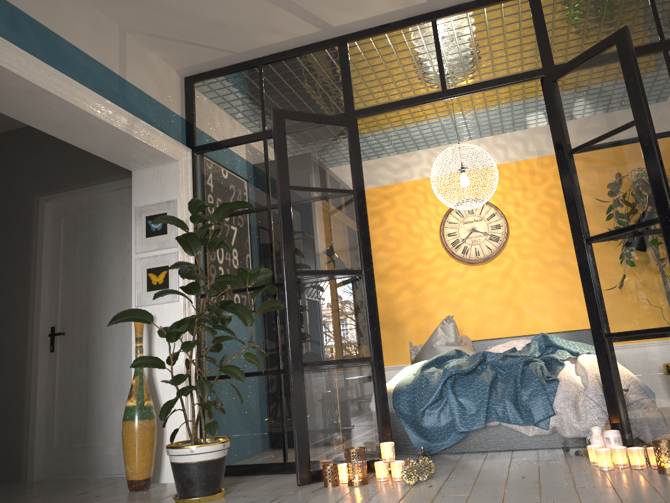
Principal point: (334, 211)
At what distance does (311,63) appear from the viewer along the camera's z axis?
435cm

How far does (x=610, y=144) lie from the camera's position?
130 inches

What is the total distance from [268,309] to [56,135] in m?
1.76

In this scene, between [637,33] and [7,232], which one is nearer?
[637,33]

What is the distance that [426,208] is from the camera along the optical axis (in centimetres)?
655

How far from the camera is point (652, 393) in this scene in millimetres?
3024

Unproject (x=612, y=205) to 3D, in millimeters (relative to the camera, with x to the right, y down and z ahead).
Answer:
(1571, -34, 3282)

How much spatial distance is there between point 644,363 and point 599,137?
50.2 inches

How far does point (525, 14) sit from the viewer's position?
3901mm

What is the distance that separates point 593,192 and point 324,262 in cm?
166

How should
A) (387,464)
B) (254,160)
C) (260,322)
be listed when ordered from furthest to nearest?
(254,160) > (260,322) > (387,464)

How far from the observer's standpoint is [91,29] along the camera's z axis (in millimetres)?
3660

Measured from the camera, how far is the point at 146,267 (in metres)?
4.22

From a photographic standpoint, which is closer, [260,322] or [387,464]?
[387,464]

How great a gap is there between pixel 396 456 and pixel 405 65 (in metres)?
2.73

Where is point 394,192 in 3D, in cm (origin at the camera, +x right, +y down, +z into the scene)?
(69, -22, 671)

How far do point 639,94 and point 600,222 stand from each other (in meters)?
0.73

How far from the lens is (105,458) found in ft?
14.4

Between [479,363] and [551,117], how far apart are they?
1.75m

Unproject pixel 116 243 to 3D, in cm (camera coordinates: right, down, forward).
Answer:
(-182, 26, 482)

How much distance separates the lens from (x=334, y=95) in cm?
423

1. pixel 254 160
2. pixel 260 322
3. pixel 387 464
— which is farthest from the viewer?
pixel 254 160
